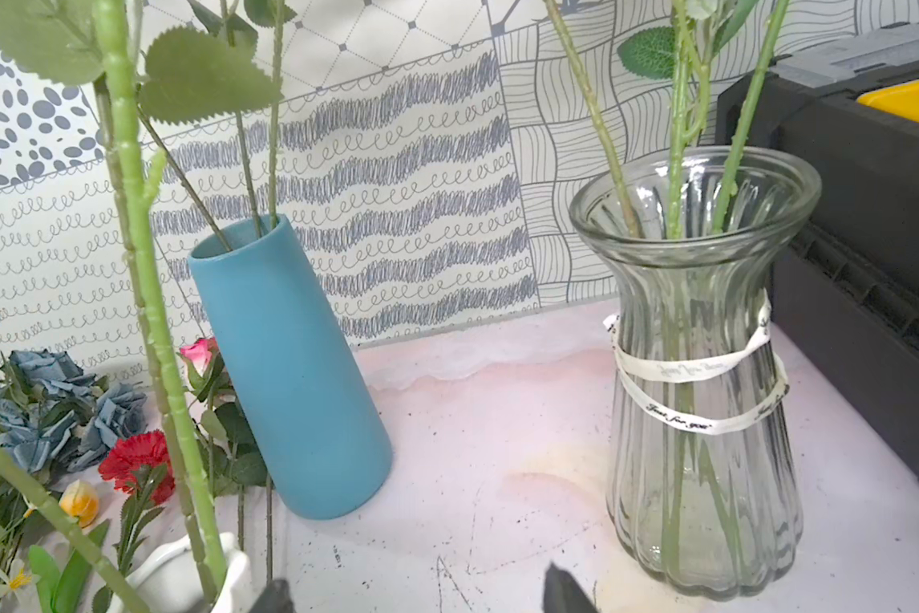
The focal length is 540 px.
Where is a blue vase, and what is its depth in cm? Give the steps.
Pixel: (287, 355)
Opposite edges: (230, 225), (352, 509)
Apparent size = sqrt((352 - 230)^2 + (509 - 225)^2) = 309 px
Physical size: about 22.1 cm
Depth = focal length * physical size / apparent size = 540 * 22.1 / 309 = 38.6 cm
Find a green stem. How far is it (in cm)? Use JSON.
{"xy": [127, 124], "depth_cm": 13.8}
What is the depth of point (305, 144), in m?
0.56
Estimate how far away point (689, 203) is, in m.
0.27
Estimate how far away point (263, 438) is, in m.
0.40
